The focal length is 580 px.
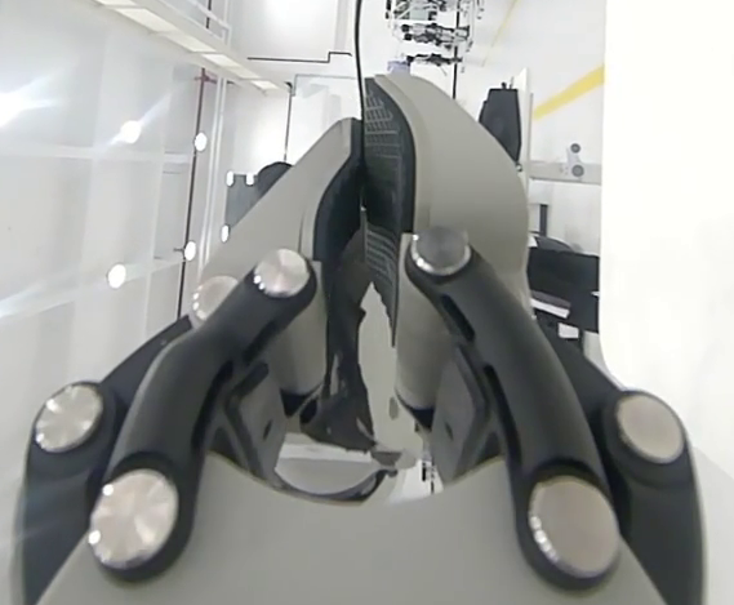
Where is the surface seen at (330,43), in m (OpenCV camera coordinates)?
(-0.469, -3.305, 6.824)

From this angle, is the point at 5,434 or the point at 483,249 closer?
the point at 483,249

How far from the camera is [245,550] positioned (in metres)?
0.07

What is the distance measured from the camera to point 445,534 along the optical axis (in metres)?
0.08

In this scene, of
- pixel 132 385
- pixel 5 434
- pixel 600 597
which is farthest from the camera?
pixel 5 434

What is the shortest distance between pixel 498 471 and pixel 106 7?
6.68 m

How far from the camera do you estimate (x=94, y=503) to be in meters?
0.08

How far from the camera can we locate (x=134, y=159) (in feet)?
21.04

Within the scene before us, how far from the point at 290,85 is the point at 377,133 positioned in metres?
7.72

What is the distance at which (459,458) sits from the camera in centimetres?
9.8

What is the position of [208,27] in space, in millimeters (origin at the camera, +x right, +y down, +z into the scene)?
(-2032, -3428, 6601)

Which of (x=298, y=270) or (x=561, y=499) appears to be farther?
(x=298, y=270)

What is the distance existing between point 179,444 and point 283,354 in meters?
0.03

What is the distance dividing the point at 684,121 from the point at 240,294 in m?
0.50

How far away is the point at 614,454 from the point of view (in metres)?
0.09

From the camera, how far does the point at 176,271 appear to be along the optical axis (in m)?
7.61

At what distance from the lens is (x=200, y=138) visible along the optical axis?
7.36 meters

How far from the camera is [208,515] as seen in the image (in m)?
0.08

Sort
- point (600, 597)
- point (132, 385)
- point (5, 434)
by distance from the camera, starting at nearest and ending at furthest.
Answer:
point (600, 597), point (132, 385), point (5, 434)

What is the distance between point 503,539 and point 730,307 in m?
0.43

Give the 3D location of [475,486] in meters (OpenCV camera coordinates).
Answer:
(0.013, 0.020, 0.081)

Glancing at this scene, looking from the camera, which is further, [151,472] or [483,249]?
[483,249]

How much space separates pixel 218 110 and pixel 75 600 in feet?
26.40
